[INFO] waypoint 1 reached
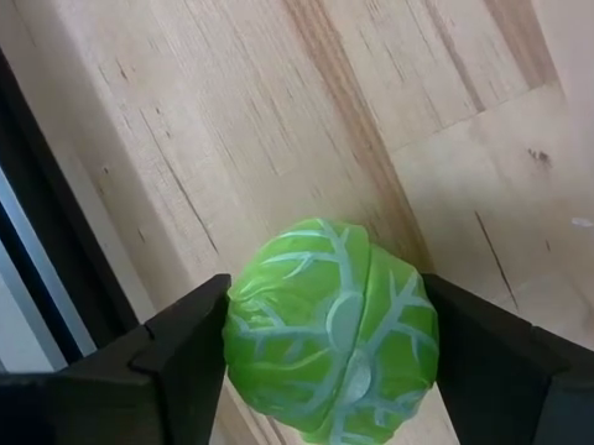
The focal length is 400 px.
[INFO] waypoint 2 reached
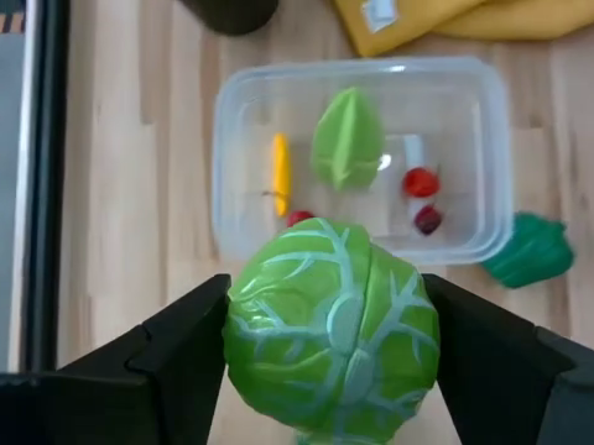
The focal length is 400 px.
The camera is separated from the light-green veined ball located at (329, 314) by 81 mm.
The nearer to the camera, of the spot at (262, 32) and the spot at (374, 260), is the spot at (374, 260).
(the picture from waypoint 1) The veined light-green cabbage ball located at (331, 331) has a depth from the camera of 81 mm.
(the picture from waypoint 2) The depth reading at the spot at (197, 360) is 74 mm.
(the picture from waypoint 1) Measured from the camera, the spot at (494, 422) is 71 mm away.
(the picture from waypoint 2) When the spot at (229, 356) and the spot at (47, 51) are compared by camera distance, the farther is the spot at (47, 51).
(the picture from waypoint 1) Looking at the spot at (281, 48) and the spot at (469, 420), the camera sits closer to the spot at (469, 420).
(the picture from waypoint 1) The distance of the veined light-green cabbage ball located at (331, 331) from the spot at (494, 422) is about 33 mm.
